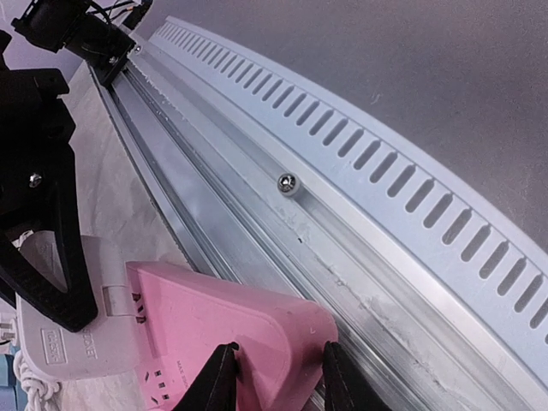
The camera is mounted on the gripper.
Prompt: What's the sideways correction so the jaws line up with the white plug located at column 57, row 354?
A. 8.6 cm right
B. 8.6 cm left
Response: B.

